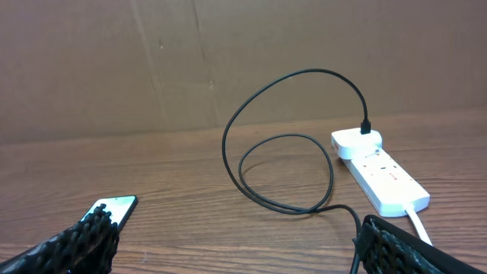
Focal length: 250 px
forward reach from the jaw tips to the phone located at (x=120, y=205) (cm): 24.4
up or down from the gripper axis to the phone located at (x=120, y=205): down
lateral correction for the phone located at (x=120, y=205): left
